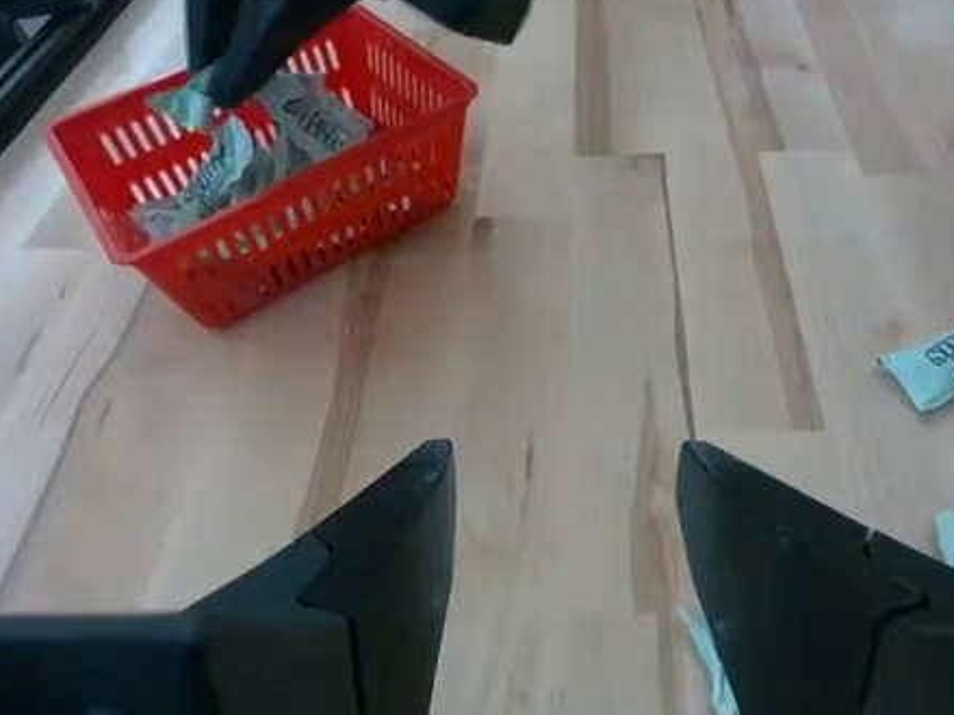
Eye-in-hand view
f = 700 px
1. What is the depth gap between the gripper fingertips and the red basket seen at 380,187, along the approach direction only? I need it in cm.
19.3 centimetres
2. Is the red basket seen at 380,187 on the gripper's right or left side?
left
